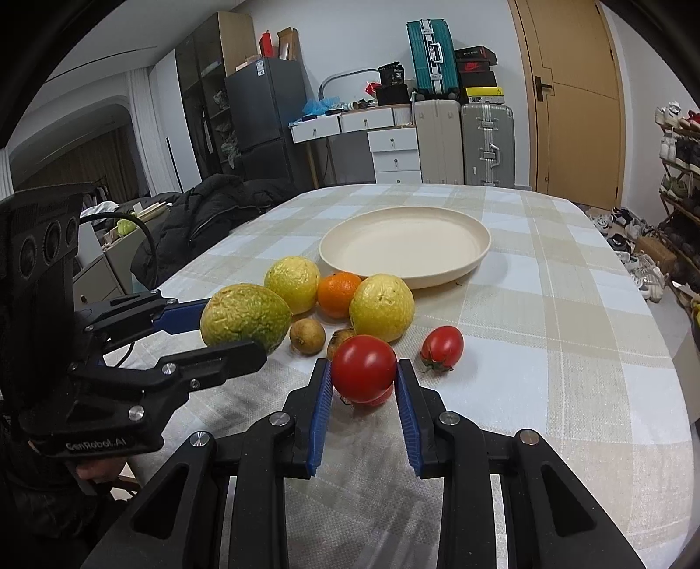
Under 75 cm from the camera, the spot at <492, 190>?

Yes.

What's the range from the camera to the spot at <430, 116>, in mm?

1525

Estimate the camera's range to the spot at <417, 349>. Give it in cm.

18.8

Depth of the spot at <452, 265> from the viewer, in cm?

26.5

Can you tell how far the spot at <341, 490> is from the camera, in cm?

11.4

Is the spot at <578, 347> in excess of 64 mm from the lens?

Yes.

